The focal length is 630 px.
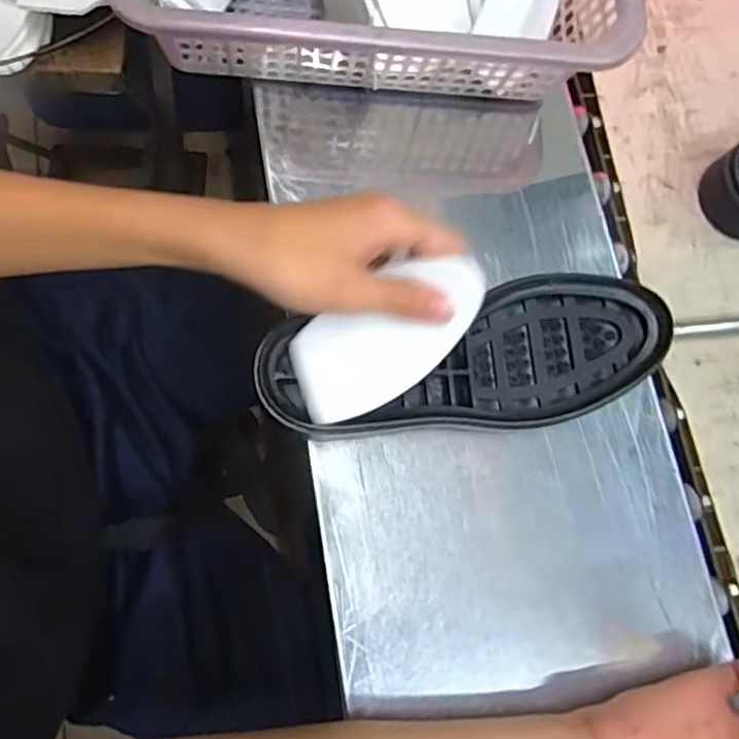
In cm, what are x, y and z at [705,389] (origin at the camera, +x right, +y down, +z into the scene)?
(23.2, 1.2, 46.9)

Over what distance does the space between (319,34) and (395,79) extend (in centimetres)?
8.1

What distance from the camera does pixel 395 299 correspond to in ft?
1.09

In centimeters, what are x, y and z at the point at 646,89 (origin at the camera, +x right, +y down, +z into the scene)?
(21.6, -22.2, 50.8)

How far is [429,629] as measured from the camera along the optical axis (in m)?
0.38

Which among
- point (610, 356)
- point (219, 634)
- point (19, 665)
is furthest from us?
point (219, 634)

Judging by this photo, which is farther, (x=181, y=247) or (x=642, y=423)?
(x=642, y=423)

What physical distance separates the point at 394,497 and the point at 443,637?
0.08 meters

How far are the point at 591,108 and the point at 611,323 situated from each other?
0.640 ft

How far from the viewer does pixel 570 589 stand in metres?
0.39

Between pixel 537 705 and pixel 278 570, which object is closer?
pixel 537 705

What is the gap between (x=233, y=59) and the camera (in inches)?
15.77

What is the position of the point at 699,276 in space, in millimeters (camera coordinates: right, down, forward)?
(239, -70, 484)

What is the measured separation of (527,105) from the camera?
1.521ft

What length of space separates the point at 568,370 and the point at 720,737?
0.21m

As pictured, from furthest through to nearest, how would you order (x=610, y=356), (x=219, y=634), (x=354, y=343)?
(x=219, y=634)
(x=610, y=356)
(x=354, y=343)

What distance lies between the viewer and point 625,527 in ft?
1.34

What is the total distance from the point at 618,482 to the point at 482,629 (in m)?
0.12

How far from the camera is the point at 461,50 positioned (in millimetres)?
367

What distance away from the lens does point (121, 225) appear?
0.987 feet

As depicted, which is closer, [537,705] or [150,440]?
[537,705]

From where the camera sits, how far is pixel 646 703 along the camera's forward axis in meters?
0.36

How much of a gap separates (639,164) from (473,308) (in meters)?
0.25
